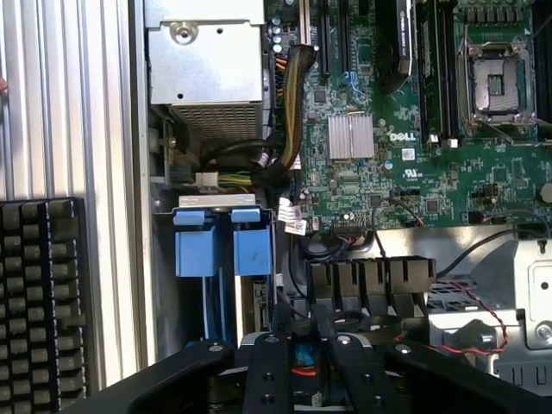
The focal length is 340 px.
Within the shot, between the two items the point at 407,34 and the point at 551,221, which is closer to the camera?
the point at 407,34

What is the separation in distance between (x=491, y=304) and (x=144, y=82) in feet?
1.00

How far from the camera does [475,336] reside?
0.21 meters

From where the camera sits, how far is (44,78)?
1.161 ft

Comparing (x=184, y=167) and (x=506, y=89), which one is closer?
(x=184, y=167)

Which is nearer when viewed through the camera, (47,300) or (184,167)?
(184,167)

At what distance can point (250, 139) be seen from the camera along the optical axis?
10.06 inches

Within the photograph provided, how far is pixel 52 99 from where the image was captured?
1.161ft

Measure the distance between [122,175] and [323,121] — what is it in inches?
8.55

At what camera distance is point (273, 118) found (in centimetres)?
32.7

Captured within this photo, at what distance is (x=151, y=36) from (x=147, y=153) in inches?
2.61

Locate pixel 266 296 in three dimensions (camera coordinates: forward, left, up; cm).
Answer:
(20.5, 0.5, -5.1)

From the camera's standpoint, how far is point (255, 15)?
0.624 ft

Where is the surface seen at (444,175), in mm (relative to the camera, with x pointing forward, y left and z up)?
(346, -173, 36)

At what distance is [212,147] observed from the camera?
292mm

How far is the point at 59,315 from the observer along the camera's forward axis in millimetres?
315

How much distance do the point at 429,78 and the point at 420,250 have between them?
0.17 m

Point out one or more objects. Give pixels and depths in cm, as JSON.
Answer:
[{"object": "disk", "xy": [254, 250], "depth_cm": 19.9}]
